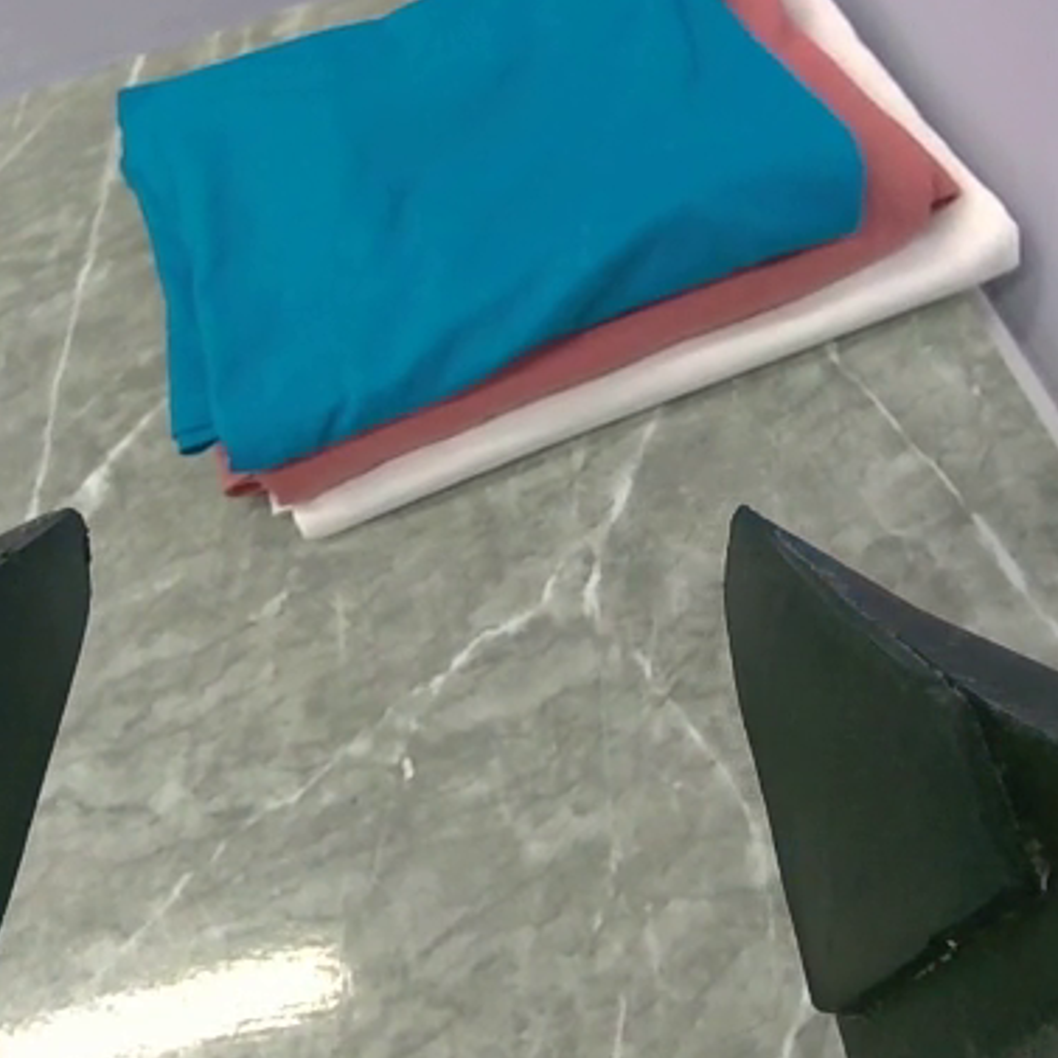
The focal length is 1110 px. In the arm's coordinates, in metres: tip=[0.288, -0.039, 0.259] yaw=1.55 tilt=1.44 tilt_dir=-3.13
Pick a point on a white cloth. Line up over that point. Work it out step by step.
White cloth: at (963, 251)
Where the gripper would land: (590, 872)
Error right in the picture ≈ 0.161 m
Error up in the picture ≈ 0.217 m
Picture right, in the arm's axes = (cos(yaw), sin(yaw)) = (cos(1.55), sin(1.55)) = (0.021, 1.000)
Picture up, in the arm's axes = (-sin(yaw), cos(yaw)) = (-1.000, 0.021)
Move = error right × picture right + error up × picture up = 0.161 × (0.021, 1.000) + 0.217 × (-1.000, 0.021) = (-0.214, 0.166) m
Target = tip + move = (0.288, -0.039) + (-0.214, 0.166) = (0.074, 0.127) m
Distance to move = √((-0.214)² + 0.166²) = 0.271 m
Lined up before moving (within 0.02 m)? 0.271 ≥ 0.02, so no
